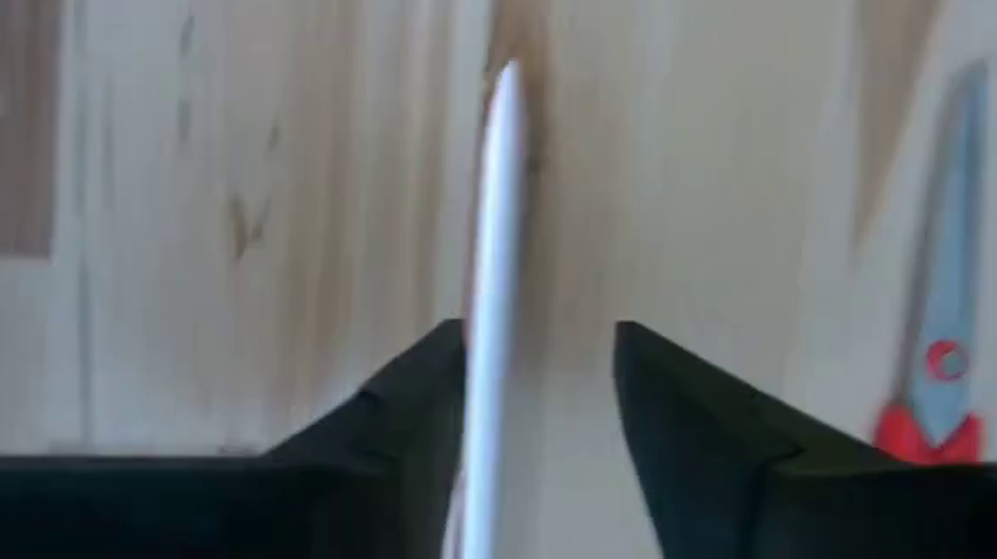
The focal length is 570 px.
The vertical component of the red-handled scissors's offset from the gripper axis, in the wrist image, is 1.8 in down.
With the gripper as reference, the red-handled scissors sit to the right.
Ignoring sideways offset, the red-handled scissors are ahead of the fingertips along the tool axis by 1.3 in.
